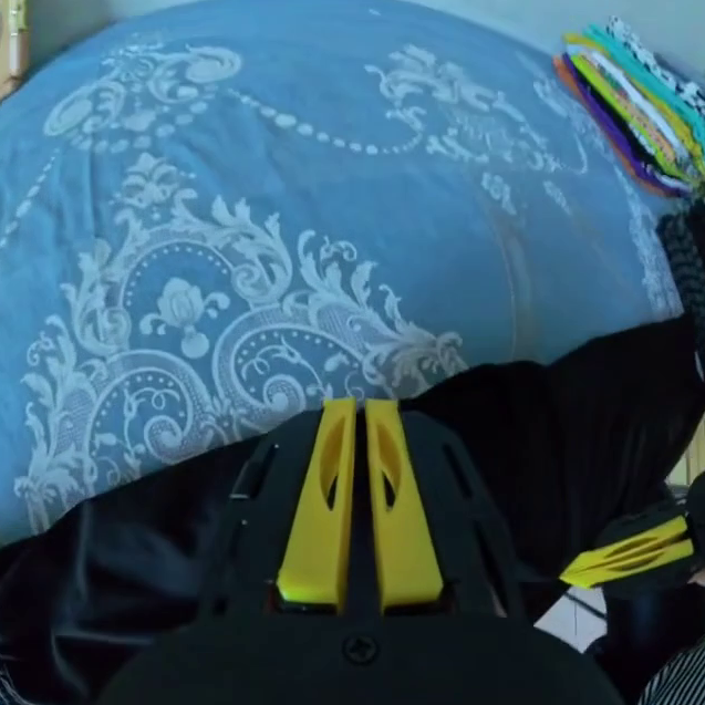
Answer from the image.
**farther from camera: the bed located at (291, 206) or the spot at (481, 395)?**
Between the bed located at (291, 206) and the spot at (481, 395), the more distant from the lens is the bed located at (291, 206).

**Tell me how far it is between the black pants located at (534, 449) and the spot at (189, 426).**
The straight-line distance between the black pants located at (534, 449) and the spot at (189, 426) is 33.7 centimetres.

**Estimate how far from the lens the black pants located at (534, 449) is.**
The black pants located at (534, 449) are at a depth of 27.7 centimetres.

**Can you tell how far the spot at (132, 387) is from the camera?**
From the look of it, the spot at (132, 387) is 24.6 centimetres from the camera.

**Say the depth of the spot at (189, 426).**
The estimated depth of the spot at (189, 426) from the camera is 25.1 centimetres.

